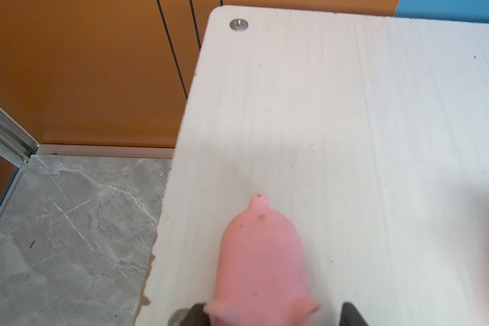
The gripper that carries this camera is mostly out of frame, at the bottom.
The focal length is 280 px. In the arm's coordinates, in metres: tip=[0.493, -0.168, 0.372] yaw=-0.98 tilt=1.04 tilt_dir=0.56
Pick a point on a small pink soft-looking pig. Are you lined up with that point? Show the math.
Small pink soft-looking pig: pixel (262, 306)
Spot straight below the gripper: (271, 321)
Gap right in the image ≈ -0.004 m
Gap up in the image ≈ 0.001 m
Image right, in the arm's axes = (cos(yaw), sin(yaw)) = (cos(-0.98), sin(-0.98)) = (0.557, -0.830)
Image up, in the arm's axes = (-sin(yaw), cos(yaw)) = (0.830, 0.557)
Move = gap right × image right + gap up × image up = -0.004 × (0.557, -0.830) + 0.001 × (0.830, 0.557) = (-0.001, 0.004) m
Target = tip + move = (0.493, -0.168) + (-0.001, 0.004) = (0.492, -0.164) m
Length of the move = √((-0.001)² + 0.004²) = 0.004 m
Lined up (within 0.02 m)? 0.004 < 0.02, so yes
